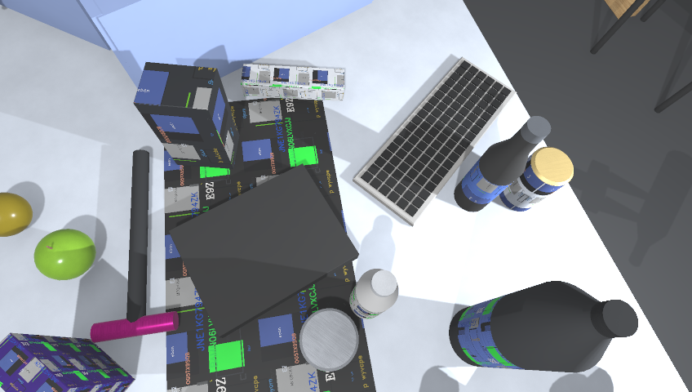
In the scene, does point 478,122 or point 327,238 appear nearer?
point 327,238

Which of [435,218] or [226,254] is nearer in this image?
[226,254]

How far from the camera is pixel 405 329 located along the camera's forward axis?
609 millimetres

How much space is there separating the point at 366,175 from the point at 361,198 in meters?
0.04

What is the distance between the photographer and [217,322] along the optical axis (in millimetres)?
564

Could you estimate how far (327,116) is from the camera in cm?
74.1

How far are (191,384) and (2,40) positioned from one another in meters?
0.73

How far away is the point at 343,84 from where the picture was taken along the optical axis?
72.6cm

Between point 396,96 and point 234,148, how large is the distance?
32.2 cm

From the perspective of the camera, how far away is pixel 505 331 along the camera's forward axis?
1.412ft

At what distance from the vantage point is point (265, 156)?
700 mm

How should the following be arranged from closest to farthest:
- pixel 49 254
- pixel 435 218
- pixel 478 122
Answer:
pixel 49 254, pixel 435 218, pixel 478 122

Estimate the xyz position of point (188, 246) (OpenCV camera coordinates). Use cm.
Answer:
(-23.9, 7.6, 60.1)

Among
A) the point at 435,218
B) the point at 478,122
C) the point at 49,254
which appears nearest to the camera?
the point at 49,254

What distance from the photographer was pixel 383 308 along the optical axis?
499 millimetres

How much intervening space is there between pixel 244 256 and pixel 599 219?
1.46 meters

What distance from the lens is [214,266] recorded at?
23.32 inches

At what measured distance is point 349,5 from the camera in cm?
81.8

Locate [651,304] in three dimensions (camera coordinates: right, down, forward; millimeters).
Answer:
(1088, 385, 1412)

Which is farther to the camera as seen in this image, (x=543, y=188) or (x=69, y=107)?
(x=69, y=107)

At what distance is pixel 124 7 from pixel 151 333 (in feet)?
1.48

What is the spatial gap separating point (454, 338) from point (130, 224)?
1.723 feet

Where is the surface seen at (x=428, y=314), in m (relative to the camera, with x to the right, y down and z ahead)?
(0.129, 0.186, 0.620)
